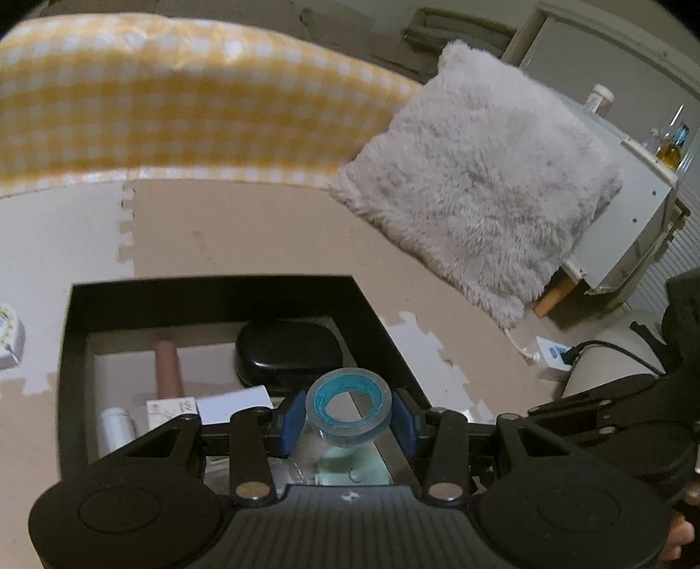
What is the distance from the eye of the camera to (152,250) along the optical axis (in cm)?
27.6

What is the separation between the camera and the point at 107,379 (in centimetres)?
17.6

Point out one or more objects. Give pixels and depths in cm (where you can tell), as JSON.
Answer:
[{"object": "clear tape roll", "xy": [350, 427]}, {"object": "open black box", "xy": [210, 285], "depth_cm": 19.8}, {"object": "white bottle", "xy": [114, 429], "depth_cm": 14.2}]

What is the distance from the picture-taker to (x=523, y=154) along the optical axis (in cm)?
35.2

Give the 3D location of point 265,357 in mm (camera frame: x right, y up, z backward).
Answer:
(-55, -26, -212)

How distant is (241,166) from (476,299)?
0.392m

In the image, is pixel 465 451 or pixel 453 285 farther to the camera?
pixel 453 285

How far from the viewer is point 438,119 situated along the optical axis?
39.2cm

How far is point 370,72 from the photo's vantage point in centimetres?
37.5

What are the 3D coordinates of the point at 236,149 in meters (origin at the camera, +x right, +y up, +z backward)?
(-0.157, 0.237, -0.394)

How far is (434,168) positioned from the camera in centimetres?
40.7

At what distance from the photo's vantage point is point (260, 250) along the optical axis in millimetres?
341

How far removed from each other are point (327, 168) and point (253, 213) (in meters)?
0.182

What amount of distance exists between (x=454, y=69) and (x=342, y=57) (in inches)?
7.18

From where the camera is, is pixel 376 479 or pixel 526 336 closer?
pixel 376 479

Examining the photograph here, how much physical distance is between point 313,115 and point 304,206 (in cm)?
13.6

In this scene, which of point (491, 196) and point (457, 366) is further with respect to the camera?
point (491, 196)

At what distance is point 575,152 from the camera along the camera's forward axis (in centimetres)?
33.4
